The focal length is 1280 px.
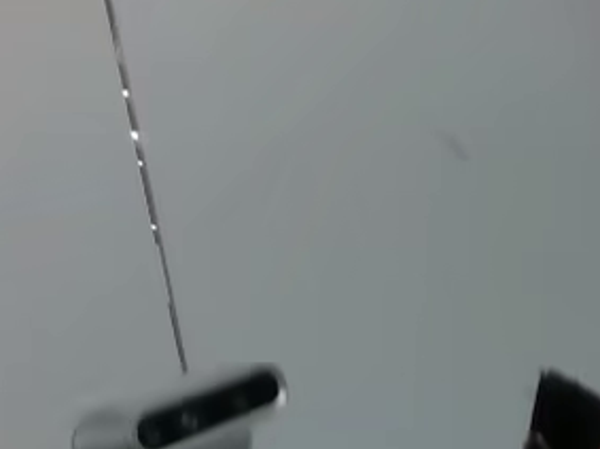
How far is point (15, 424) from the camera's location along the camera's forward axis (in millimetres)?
910

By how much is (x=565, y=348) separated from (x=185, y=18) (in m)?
0.393

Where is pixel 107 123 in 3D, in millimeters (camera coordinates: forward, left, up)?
(944, 138, 72)

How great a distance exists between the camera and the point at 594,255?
1029 mm

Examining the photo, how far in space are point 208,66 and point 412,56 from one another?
0.527ft

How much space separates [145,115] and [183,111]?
28 mm

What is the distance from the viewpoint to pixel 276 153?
0.972m

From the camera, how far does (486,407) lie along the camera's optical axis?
99.6 cm

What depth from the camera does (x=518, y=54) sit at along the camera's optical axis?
1027mm

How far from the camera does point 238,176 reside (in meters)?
0.963

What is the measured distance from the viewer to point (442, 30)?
3.324ft

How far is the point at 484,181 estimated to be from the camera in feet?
3.318

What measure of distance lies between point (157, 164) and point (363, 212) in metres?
0.159

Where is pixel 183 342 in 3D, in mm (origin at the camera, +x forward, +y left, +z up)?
(943, 85, -86)

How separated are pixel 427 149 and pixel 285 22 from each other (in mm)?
146

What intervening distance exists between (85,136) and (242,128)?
11.4cm

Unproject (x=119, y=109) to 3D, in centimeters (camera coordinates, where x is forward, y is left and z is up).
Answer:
(94.8, 13.0, 8.3)

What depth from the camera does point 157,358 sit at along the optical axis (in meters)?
0.938
